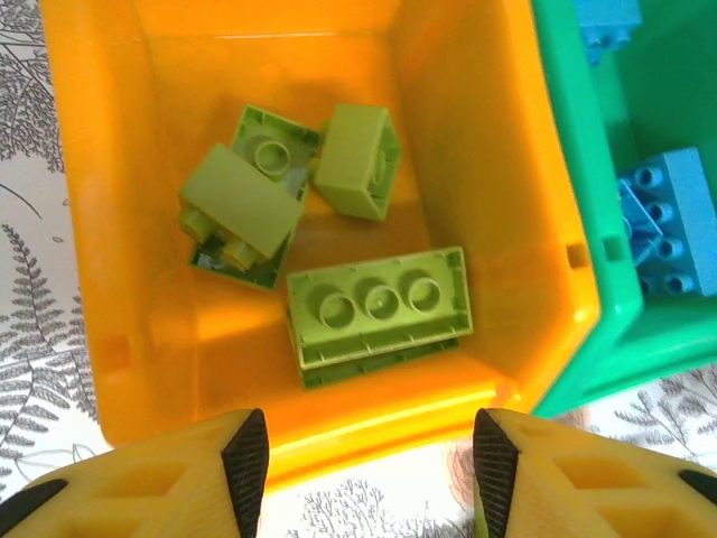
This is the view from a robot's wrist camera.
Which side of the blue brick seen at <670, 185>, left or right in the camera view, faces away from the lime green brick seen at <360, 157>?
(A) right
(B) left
A
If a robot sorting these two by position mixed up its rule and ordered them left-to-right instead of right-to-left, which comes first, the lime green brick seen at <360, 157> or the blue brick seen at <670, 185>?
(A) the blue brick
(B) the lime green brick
B
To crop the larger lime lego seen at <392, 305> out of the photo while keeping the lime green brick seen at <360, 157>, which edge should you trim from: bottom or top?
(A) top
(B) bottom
B
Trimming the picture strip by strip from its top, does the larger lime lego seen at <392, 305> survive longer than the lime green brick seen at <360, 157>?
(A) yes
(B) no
A
